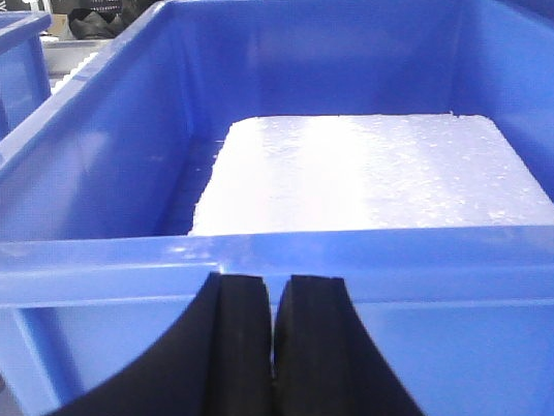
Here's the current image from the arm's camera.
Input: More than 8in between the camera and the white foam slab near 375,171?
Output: yes
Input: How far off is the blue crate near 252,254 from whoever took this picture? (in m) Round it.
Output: Estimated at 0.15m.
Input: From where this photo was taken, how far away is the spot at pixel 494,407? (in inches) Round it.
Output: About 8in from the camera.
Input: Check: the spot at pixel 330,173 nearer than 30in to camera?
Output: yes
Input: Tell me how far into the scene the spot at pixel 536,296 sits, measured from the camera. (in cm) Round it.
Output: The spot at pixel 536,296 sits about 16cm away.
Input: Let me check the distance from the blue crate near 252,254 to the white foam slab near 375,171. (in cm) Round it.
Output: Somewhere around 25cm.
